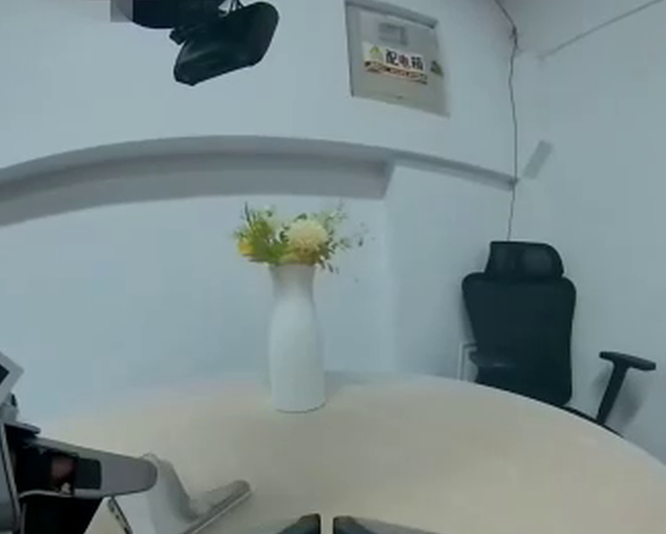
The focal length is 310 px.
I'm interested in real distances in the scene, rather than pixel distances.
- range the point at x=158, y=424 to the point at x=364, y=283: 103.7 centimetres
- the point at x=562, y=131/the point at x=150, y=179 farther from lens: the point at x=562, y=131
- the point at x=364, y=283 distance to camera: 134.7 centimetres
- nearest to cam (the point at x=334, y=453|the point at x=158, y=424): the point at x=334, y=453
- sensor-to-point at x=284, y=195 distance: 126.4 centimetres
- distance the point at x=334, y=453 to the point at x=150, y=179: 118.8 centimetres
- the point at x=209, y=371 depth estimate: 111.3 centimetres
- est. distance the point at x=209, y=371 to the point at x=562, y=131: 194.0 centimetres
